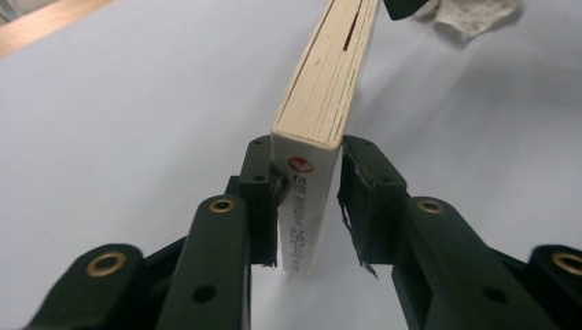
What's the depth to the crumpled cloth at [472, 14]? about 0.321 m
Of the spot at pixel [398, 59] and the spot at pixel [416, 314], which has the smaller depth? the spot at pixel [416, 314]
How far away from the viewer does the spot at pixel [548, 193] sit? about 0.218 m
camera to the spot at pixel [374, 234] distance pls about 0.078 m
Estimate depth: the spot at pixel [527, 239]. about 0.199 m
